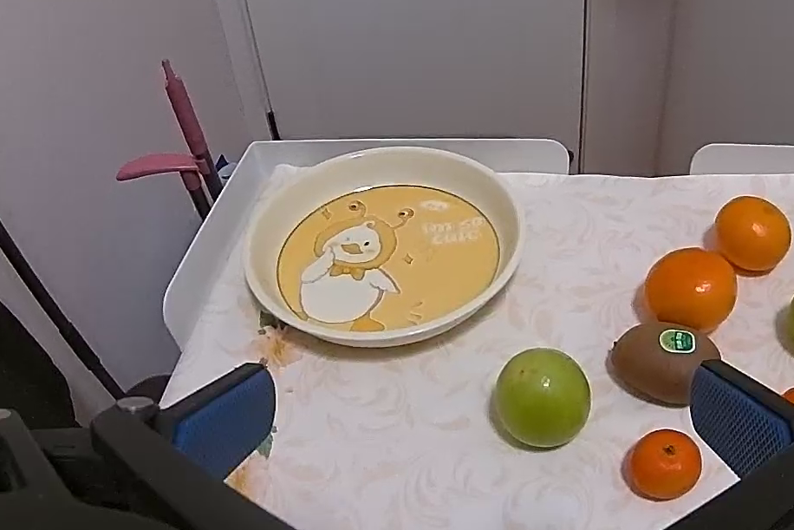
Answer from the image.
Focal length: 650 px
the green apple @ <542, 401> how wide
Tell me briefly.
Width-wise, the green apple @ <542, 401> comes in at 5.2 cm.
How far is the green apple @ <542, 401> from me, looking through this camera? Tell me briefly.
Measured from the camera, the green apple @ <542, 401> is 33.5 cm away.
